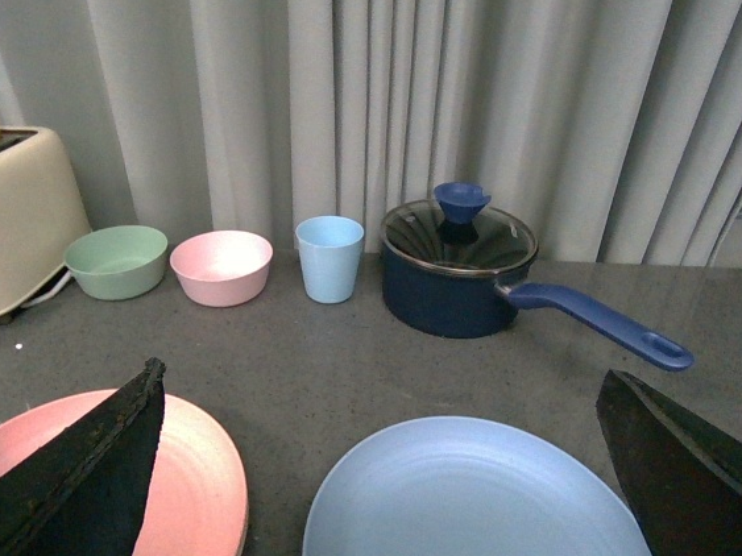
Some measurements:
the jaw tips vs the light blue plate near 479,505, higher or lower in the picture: Higher
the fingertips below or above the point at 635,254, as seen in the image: Below
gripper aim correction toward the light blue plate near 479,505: Right 0.097 meters, down 0.269 meters
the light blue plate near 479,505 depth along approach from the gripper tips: 0.165 meters
